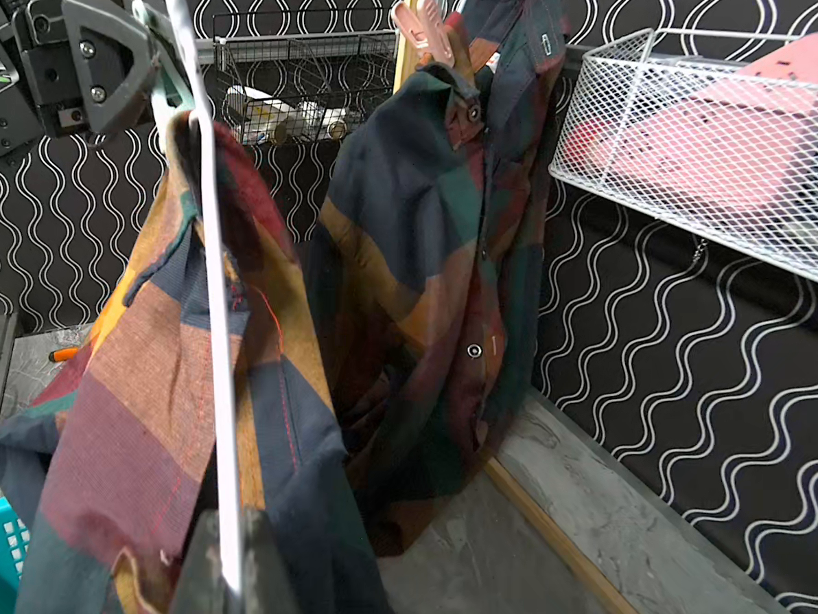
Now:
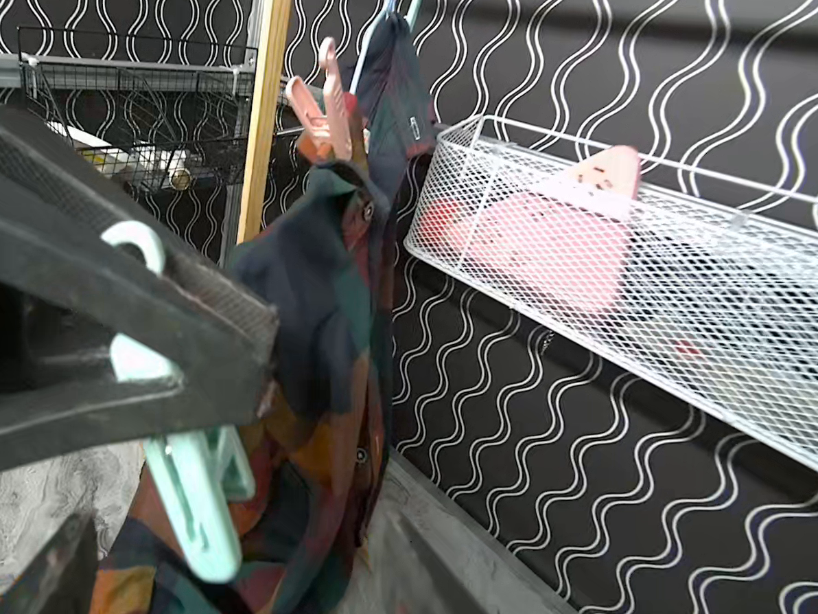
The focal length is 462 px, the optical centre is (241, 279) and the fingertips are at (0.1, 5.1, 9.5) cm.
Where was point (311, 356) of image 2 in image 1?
[408, 233]
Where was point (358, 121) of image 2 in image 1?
[462, 35]
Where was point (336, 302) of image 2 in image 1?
[434, 188]
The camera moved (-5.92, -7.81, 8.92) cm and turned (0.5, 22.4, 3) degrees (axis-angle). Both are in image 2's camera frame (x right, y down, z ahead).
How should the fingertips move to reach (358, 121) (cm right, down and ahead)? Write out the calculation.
Match in image 1: (462, 35)
Lens distortion: small
With the camera's turn undone = (462, 35) rotated by (-0.5, -22.4, -3) degrees = (255, 57)
Parallax in x = 255 - 358 = -103 px
Pixels from centre = 255 - 241 = 14 px
Depth = (focal length * move right - pixels from centre * move ahead) / parallax = (462 * (-5.92) - 14 * 8.92) / (-103) = (-2735.04 - 124.88) / (-103) = -2859.92 / (-103) = 27.8 cm
Right of the camera ≈ 7.1 cm
Down from the camera ≈ -8.9 cm
From the fingertips = (right, down, depth) - fingertips = (7.1, -8.9, 27.8) - (0.1, 5.1, 9.5) = (7.0, -14.0, 18.3) cm
Would the fingertips close on that exact spot? no
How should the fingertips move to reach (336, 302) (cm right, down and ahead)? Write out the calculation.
Match in image 1: (434, 188)
Lens distortion: small, but non-square pixels can throw off triangulation
Depth ≈ 29.1 cm
Right of the camera = (x - centre x) * depth / focal length = (336 - 241) * 29.1 / 462 = 6.0 cm
Down from the camera = (y - centre y) * depth / focal length = (302 - 279) * 29.1 / 462 = 1.4 cm
From the fingertips = (right, down, depth) - fingertips = (6.0, 1.4, 29.1) - (0.1, 5.1, 9.5) = (5.9, -3.7, 19.6) cm
Would the fingertips close on that exact spot? no
